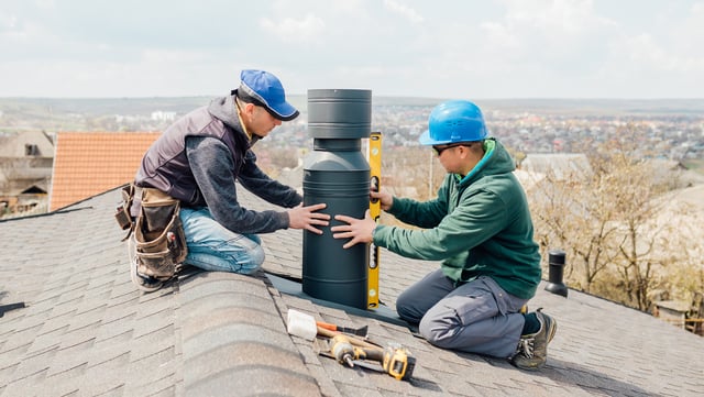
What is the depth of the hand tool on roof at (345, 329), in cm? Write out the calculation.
Edge pixels: (317, 326), (367, 331)
Real size ≈ 25.9 cm
Size in pixels = √((367 − 317)² + (331 − 326)²) = 50 px
Focal length ≈ 620 px
Distance = focal length × real size / size in pixels = 620 × 25.9 / 50 = 321.2 cm
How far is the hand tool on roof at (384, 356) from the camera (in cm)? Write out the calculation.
Edge pixels: (329, 344), (415, 367)
Real size ≈ 38.9 cm
Size in pixels = √((415 − 329)² + (367 − 344)²) = 89 px
Distance = focal length × real size / size in pixels = 620 × 38.9 / 89 = 271.0 cm
